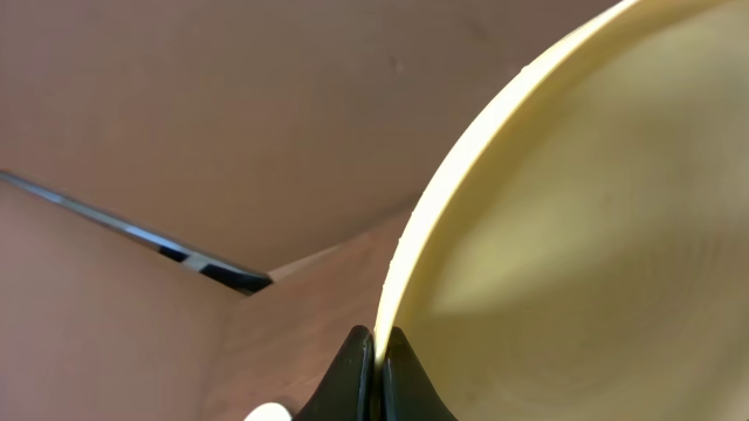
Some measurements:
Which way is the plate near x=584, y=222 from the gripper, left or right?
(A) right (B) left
(A) right
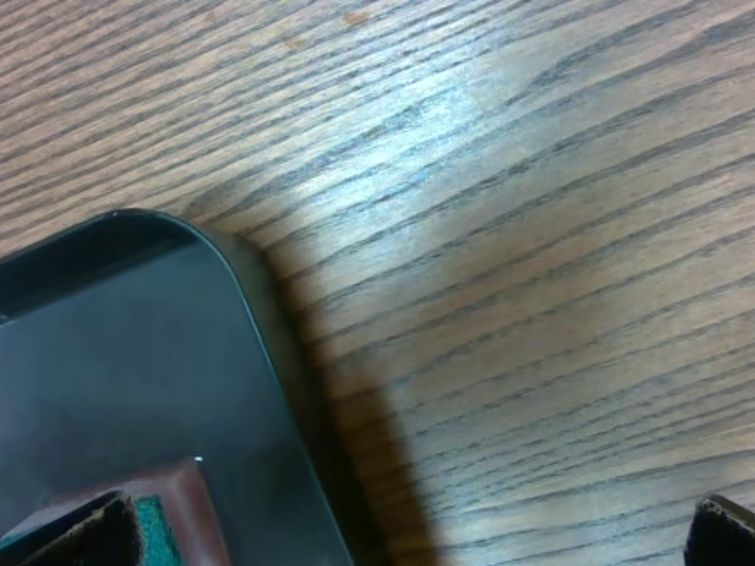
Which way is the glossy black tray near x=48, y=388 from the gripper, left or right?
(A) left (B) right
(A) left
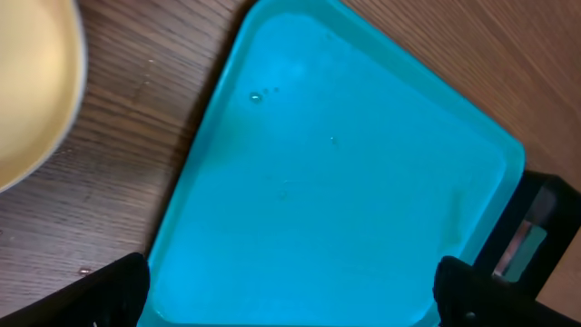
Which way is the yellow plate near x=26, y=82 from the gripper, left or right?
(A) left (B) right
(A) left
